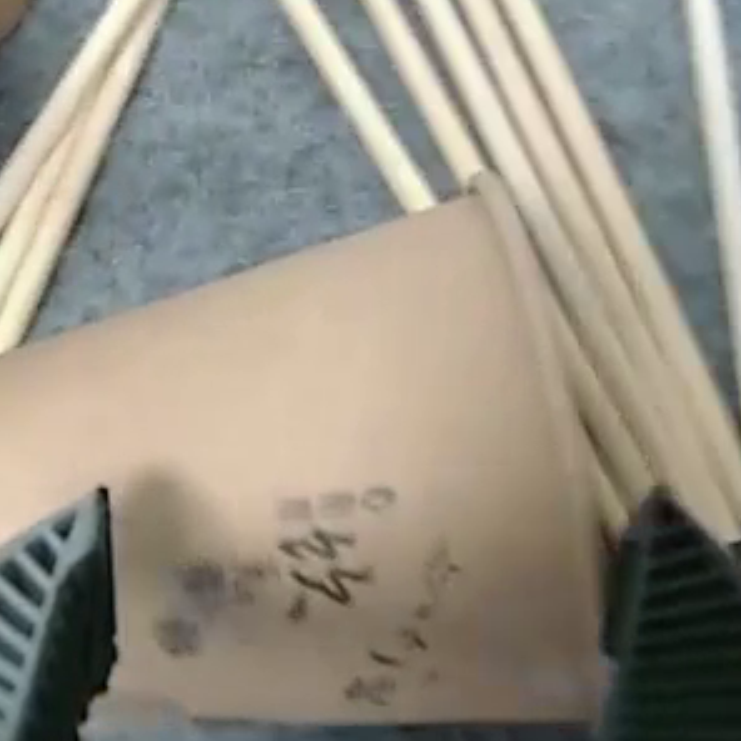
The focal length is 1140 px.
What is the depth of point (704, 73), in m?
0.202
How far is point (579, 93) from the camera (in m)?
0.204
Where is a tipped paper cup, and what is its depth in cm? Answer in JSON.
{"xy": [239, 426], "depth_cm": 13.0}
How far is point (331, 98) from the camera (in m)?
0.215
